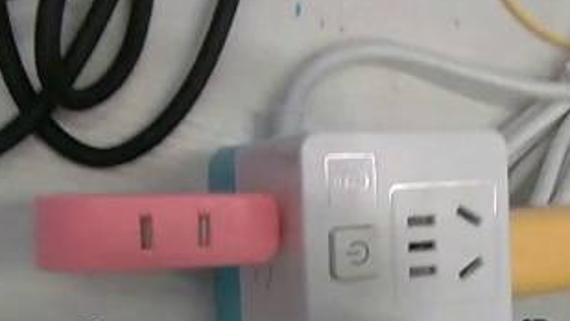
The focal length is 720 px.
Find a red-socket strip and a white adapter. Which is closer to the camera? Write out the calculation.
Red-socket strip: at (87, 235), depth ≈ 15.2 cm
White adapter: at (390, 272), depth ≈ 17.5 cm
Compare the depths: 15.2 < 17.5
Answer: red-socket strip
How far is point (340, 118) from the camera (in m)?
0.268
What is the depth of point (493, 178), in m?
0.188
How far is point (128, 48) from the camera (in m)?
0.225
